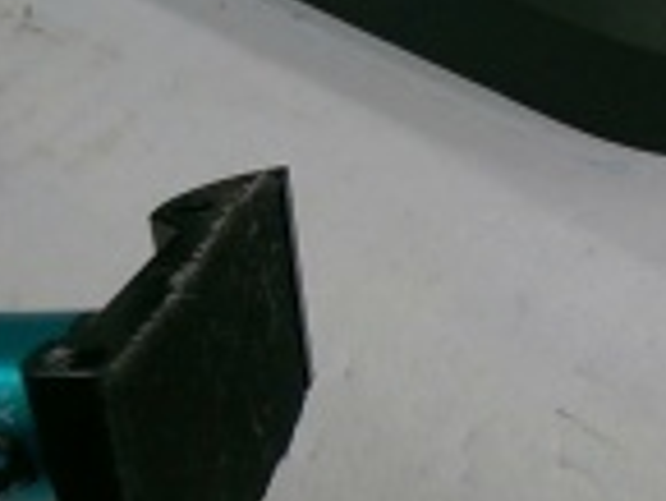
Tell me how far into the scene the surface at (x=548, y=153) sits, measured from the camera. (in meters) Approx. 0.238 meters.
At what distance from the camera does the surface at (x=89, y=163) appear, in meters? Approx. 0.245 meters.
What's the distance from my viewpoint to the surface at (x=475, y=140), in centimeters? Approx. 24.2 centimeters.
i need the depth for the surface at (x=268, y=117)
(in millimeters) Approx. 252 millimeters.
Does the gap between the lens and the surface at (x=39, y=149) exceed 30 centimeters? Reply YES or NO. NO.
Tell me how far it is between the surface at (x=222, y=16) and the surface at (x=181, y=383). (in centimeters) Approx. 20.7 centimeters.
